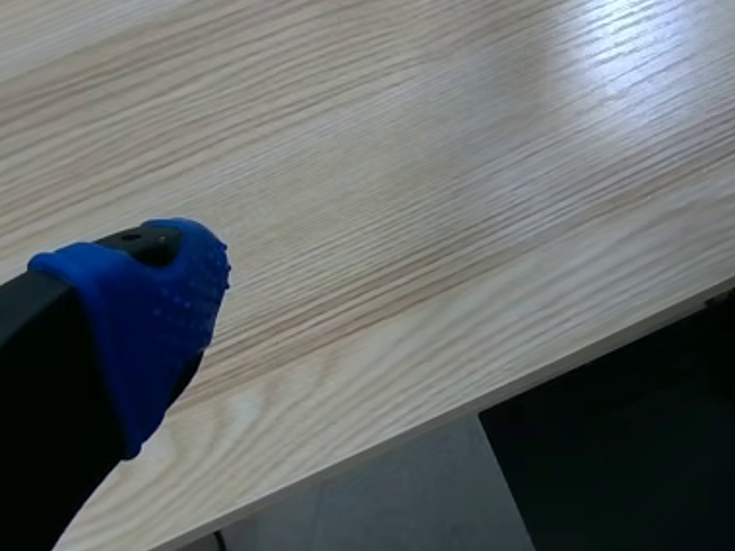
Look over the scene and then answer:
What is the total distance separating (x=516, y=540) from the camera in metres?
0.868

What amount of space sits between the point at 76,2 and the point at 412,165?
174 mm

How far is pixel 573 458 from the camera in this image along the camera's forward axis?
1.466 feet

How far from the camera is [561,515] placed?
441mm

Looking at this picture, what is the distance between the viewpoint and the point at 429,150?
276 mm

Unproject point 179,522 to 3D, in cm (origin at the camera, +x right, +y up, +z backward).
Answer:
(-5.8, -7.8, -25.6)

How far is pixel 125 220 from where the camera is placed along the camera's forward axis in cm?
29.7

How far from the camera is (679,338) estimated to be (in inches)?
17.57

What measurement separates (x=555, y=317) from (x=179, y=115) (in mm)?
167

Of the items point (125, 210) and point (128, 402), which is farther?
point (125, 210)

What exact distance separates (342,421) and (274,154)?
0.104 metres

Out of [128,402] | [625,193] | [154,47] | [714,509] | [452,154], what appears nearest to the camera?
[128,402]

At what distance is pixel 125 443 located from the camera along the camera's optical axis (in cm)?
9.7

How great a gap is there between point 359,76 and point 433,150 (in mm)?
45

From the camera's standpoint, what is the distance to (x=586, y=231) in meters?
0.251

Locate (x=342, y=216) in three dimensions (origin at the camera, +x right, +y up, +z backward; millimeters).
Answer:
(-9, 21, -276)

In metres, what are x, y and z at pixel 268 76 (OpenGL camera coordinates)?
(-0.039, 0.079, -0.303)

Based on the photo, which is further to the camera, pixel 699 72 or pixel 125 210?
pixel 125 210

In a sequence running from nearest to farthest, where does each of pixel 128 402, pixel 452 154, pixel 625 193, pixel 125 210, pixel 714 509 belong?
pixel 128 402
pixel 625 193
pixel 452 154
pixel 125 210
pixel 714 509

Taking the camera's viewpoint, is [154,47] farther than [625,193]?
Yes

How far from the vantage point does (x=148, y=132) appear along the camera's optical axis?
30.8 cm

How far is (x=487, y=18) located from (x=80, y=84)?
0.553 feet

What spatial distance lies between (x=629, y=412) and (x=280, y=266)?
0.263 meters
